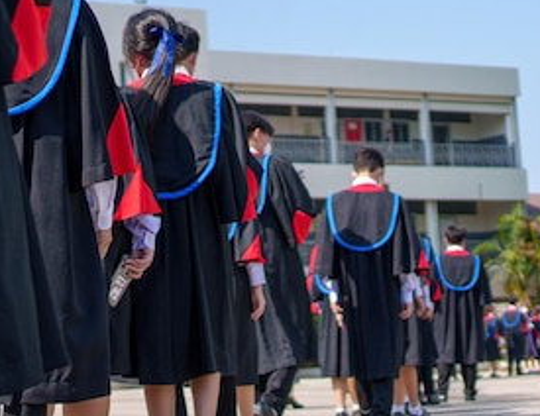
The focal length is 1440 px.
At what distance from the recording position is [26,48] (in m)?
3.75

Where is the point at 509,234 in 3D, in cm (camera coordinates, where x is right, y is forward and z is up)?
(987, 5896, -110)

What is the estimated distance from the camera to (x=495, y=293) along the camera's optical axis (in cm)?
6213

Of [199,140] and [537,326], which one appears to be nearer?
[199,140]

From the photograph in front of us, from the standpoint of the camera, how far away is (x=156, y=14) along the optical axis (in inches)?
263

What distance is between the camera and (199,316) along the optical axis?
647cm

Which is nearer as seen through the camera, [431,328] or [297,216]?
[297,216]

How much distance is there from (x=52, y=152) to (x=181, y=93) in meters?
1.88

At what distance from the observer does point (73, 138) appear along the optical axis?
4983 mm

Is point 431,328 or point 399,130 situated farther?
point 399,130

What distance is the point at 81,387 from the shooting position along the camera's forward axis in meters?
5.03

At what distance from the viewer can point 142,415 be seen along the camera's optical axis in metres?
17.2

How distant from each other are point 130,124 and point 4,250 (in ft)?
7.07

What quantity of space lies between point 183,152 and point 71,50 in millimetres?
1613

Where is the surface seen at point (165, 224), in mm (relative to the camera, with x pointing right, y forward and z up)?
(-471, 6545, -75)

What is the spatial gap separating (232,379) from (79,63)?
2.97 meters

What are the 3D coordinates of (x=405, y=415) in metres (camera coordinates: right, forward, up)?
(1.10, 11.68, -1.68)

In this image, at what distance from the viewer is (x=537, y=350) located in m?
39.2

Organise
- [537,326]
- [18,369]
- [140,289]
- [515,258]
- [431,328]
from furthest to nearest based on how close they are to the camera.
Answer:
[515,258] > [537,326] > [431,328] > [140,289] > [18,369]

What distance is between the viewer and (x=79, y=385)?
5023mm

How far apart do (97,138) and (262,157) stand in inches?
182

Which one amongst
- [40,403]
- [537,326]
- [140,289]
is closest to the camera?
[40,403]

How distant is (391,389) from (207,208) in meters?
4.09
